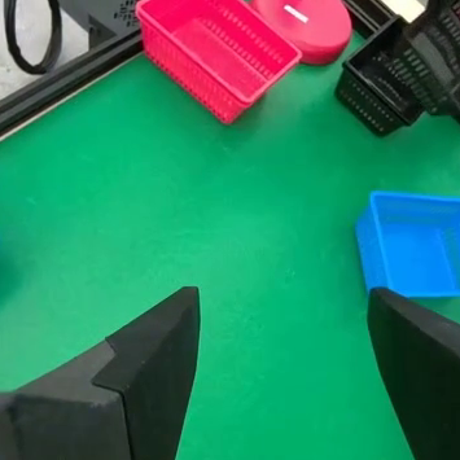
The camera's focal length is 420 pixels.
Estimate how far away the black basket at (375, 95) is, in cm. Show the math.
Actual span ~ 11.2 cm
Edge pixels: (360, 48), (421, 112)
Span in pixels = sqrt((421 - 360)**2 + (112 - 48)**2) = 88 px
Distance = focal length * actual span / span in pixels = 420 * 11.2 / 88 = 53.5 cm
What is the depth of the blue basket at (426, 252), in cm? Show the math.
Actual span ~ 11.4 cm
Edge pixels: (430, 197), (430, 296)
Span in pixels = 296 - 197 = 99 px
Distance = focal length * actual span / span in pixels = 420 * 11.4 / 99 = 48.4 cm
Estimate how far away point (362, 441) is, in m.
0.39
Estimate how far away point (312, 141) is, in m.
0.51
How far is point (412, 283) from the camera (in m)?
0.48
